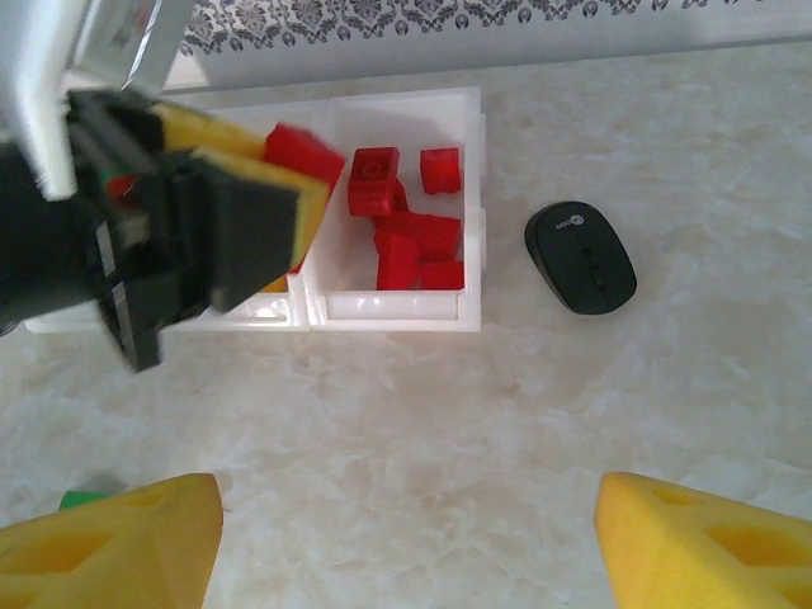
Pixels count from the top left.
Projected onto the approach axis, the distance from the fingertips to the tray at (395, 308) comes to 23.8 centimeters.
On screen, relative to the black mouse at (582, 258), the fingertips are lower.
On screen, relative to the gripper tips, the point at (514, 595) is lower.
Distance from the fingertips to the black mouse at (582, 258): 29.2 centimeters.
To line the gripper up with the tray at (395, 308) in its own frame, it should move 0.7 centimeters left and 7.5 centimeters down.
